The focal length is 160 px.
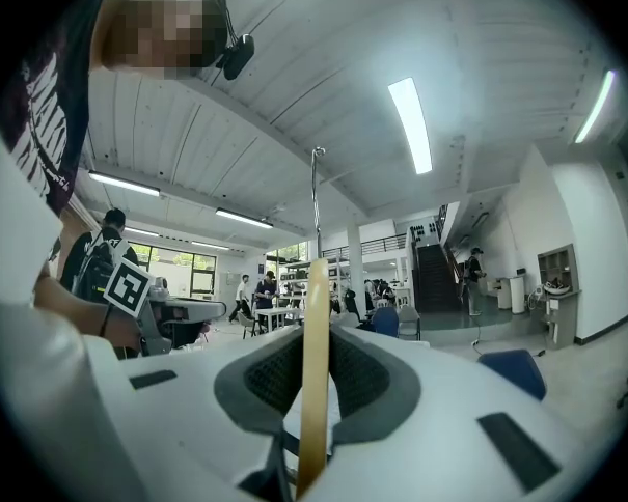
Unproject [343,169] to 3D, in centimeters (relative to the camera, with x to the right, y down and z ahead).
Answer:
(41.2, -117.8, 208.2)

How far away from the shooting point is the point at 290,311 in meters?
3.210

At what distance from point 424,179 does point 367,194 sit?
1.016 meters

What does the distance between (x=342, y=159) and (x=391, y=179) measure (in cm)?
96.5

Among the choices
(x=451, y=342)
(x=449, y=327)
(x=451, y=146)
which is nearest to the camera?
(x=451, y=146)

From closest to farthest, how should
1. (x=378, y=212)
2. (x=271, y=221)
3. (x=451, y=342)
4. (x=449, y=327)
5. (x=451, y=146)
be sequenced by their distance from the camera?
(x=451, y=146), (x=451, y=342), (x=449, y=327), (x=378, y=212), (x=271, y=221)

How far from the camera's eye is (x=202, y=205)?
2.423m

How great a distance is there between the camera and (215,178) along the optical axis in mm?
2084

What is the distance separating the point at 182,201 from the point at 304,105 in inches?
111.64

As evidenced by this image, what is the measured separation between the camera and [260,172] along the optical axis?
2.078 metres

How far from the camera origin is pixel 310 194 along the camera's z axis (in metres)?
2.686

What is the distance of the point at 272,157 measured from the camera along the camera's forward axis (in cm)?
181.1

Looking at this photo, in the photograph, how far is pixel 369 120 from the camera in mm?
1300

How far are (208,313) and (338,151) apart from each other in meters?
2.104

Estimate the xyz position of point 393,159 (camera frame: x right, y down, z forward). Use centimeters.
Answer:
(108.1, -126.0, 180.5)

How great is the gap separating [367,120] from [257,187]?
1.874 meters

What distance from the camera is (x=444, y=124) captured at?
1.131m

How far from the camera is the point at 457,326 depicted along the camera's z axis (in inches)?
77.38

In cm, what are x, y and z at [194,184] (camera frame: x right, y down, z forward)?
(-196.3, -108.9, 211.2)

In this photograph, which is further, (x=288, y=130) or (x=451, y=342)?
(x=451, y=342)

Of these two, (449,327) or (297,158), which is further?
(449,327)

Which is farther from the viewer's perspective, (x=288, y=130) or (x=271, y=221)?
(x=271, y=221)

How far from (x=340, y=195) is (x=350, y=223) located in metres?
1.179
